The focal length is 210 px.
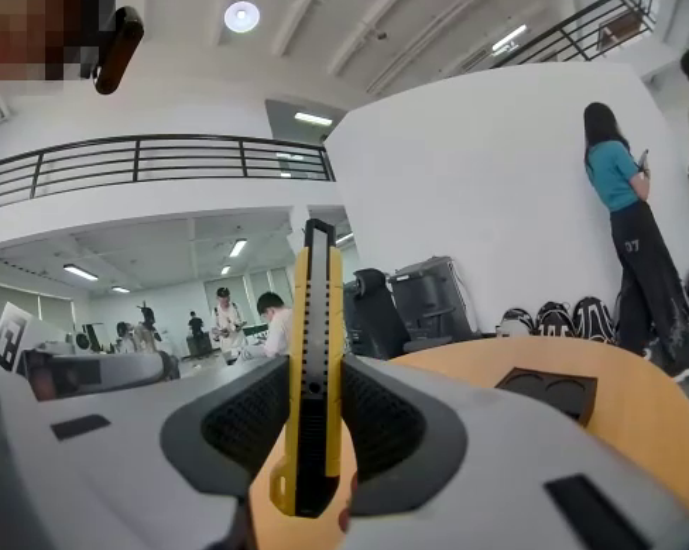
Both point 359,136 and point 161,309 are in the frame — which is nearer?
point 359,136

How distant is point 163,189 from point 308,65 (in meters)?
5.47

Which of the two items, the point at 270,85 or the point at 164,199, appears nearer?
the point at 164,199

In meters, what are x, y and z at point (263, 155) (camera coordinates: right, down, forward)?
(-1.358, -2.056, 3.161)

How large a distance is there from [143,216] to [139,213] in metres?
0.06

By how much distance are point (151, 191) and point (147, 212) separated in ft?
0.90

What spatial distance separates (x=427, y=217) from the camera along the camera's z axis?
254.6 cm

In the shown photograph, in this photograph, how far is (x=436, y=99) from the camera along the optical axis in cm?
206.8

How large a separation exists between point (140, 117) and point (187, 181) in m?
1.78

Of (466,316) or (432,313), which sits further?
(466,316)

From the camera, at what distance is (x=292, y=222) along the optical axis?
3141mm

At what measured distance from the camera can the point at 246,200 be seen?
102.45 inches

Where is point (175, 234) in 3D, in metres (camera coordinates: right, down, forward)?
(-2.637, -0.608, 2.694)

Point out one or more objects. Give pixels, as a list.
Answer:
- knife (318,298)

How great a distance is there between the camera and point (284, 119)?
465.1cm

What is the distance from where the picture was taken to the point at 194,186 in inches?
83.63

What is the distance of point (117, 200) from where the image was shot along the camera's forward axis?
4.920 feet

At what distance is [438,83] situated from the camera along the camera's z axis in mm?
1987
